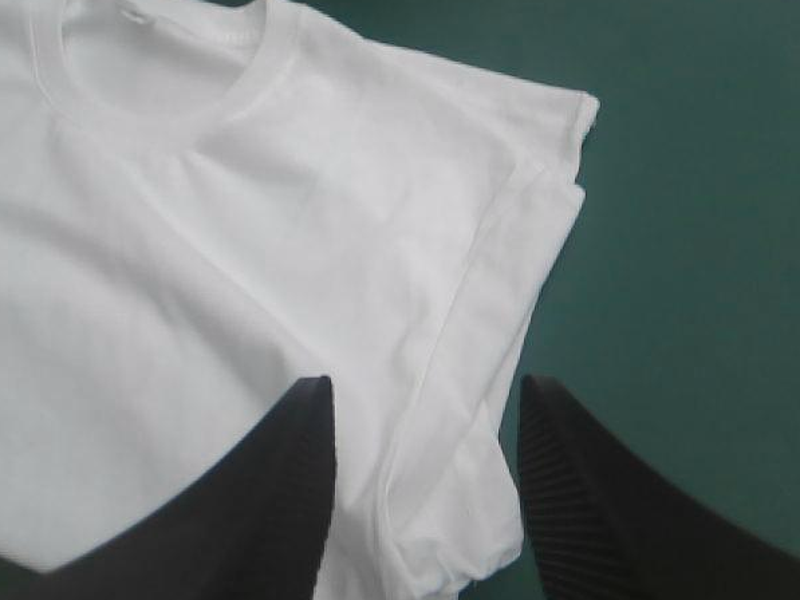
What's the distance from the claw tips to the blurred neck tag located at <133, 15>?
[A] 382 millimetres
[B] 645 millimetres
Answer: [A] 382 millimetres
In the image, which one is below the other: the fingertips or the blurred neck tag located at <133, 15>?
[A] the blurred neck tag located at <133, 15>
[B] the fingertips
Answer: [B] the fingertips
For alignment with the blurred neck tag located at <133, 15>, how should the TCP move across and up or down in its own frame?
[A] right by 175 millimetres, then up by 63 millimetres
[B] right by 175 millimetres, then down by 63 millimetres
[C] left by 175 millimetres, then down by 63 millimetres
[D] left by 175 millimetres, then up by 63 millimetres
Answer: [D] left by 175 millimetres, then up by 63 millimetres
